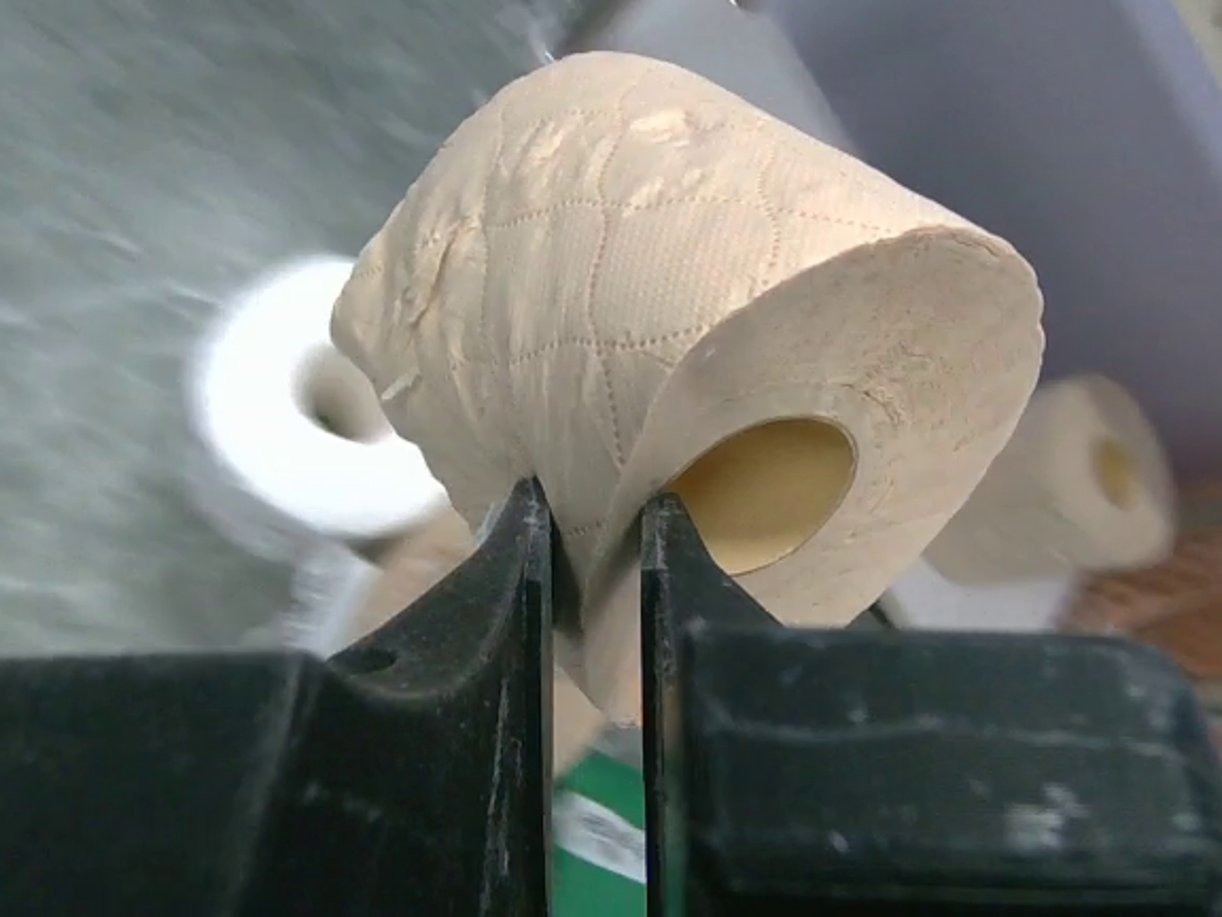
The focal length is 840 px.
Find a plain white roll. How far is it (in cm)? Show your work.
Position in the image: (302, 465)
Endpoints: (238, 298), (336, 540)
Apparent size = sqrt((336 - 238)^2 + (540 - 298)^2) = 261 px
Physical size ≈ 9.6 cm
Depth = focal length * physical size / apparent size = 840 * 9.6 / 261 = 30.9 cm
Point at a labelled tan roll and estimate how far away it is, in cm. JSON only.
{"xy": [637, 289], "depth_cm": 12.5}
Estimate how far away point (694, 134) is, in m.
0.140
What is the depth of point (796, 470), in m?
0.163
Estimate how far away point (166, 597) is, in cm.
36.8
